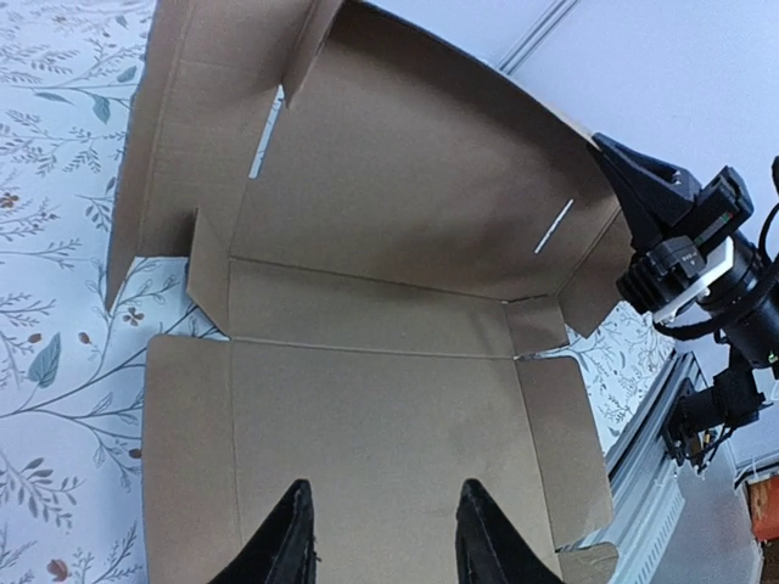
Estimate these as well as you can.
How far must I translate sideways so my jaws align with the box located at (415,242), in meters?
Right: 0.020m

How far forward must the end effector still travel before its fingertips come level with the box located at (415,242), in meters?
Approximately 0.223m

